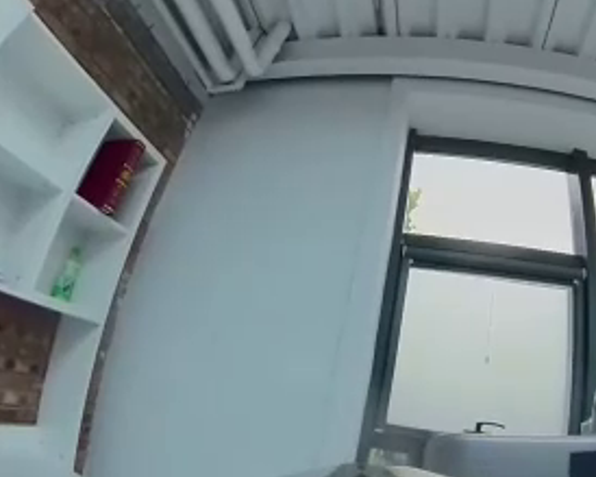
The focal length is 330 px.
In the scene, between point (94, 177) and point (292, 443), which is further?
point (94, 177)

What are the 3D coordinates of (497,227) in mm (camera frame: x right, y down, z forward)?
(970, -84, 1449)

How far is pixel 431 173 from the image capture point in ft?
5.544

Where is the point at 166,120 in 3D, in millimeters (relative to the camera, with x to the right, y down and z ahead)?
(-680, -612, 1693)

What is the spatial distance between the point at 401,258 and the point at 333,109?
0.812 m

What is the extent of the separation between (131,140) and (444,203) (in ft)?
4.614

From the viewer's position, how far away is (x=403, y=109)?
4.907ft

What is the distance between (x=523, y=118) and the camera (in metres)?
1.415

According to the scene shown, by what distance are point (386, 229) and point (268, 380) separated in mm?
713

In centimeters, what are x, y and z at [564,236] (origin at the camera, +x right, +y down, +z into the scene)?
(130.8, -6.3, 132.4)

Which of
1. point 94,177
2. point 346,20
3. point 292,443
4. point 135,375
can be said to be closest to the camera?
point 292,443

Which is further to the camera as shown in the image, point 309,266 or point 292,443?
point 309,266

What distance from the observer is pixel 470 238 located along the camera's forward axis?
146.0cm

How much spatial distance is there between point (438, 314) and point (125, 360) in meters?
1.402

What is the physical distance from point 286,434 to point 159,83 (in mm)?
1696

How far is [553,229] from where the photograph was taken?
135.8cm

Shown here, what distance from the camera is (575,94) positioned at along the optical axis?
4.097ft

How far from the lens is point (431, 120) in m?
1.649

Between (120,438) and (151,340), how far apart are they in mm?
446

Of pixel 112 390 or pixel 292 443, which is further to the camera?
pixel 112 390

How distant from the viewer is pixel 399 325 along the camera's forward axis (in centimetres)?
133.0

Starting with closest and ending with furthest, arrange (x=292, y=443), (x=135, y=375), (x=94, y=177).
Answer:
(x=292, y=443) < (x=94, y=177) < (x=135, y=375)

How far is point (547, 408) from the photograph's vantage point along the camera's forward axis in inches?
38.73
